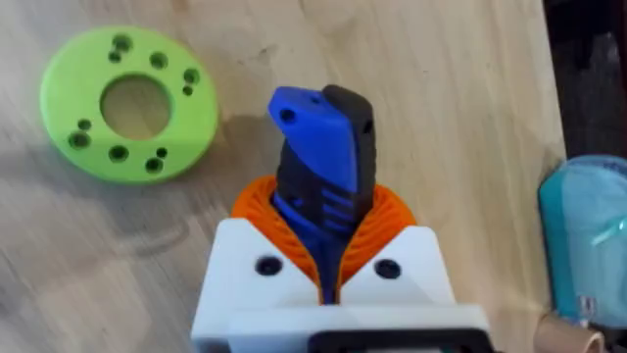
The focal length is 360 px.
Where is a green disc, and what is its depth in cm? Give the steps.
Pixel: (114, 53)
Edge pixels: (94, 174), (163, 36)
Span in pixels = √((163 − 94)² + (174 − 36)²) = 154 px
True span ≈ 9.0 cm
Depth = focal length × true span / span in pixels = 360 × 9.0 / 154 = 21.0 cm
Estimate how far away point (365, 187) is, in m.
0.169
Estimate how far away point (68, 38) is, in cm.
20.6
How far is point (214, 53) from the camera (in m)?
0.250
